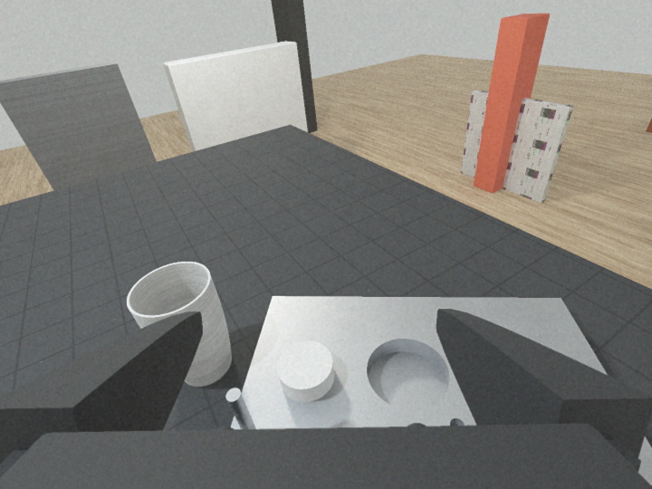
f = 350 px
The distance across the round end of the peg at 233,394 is 0.3in.
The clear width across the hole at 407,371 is 1.8in.
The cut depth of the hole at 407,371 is 0.5in.
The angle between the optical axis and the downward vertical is 54 deg.
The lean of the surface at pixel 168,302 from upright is 2 deg.
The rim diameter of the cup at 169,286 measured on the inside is 1.7in.
